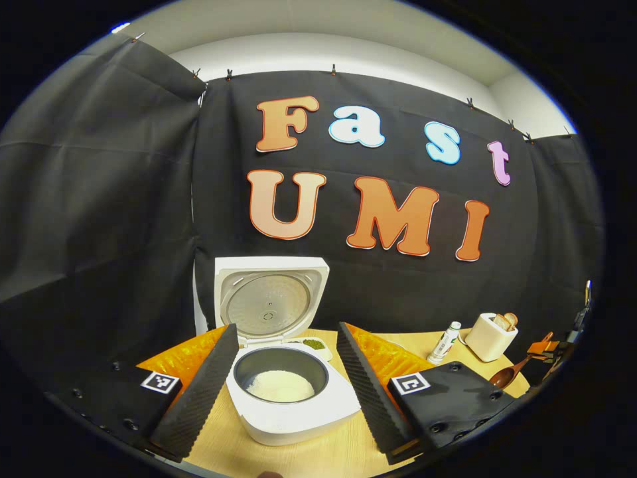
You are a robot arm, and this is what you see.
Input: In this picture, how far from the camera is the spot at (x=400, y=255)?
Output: 816 mm
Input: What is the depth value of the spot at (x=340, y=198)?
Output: 818 mm
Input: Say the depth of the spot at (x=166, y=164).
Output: 628 mm
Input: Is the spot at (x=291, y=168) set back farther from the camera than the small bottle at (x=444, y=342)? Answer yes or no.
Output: Yes
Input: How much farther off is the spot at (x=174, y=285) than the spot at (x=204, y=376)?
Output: 633 mm
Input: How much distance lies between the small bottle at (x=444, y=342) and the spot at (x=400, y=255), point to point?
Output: 429 mm
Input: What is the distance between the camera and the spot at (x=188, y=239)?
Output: 803 mm
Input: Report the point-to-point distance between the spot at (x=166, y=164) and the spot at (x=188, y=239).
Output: 385 mm
